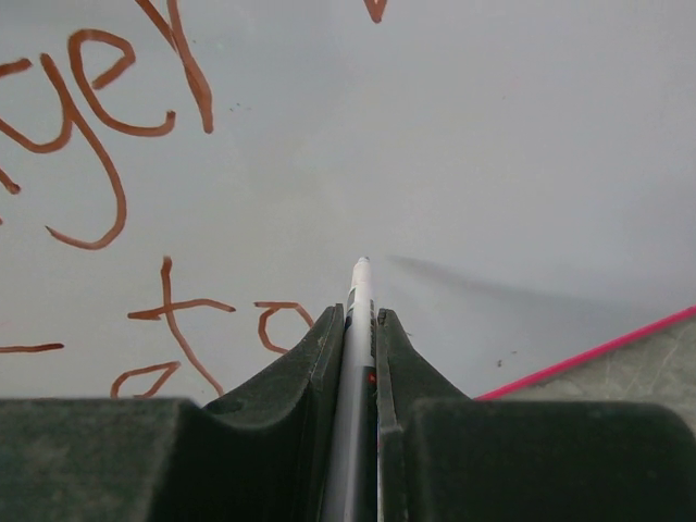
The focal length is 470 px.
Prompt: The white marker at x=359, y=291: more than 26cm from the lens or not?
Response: Nope.

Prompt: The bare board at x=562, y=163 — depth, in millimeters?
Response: 199mm.

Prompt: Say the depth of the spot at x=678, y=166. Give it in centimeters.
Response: 20.6cm.

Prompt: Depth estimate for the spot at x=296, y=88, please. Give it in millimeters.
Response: 174mm.

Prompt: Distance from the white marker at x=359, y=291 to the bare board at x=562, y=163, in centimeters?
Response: 11.1cm.

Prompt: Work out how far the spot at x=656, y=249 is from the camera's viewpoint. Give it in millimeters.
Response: 228mm.

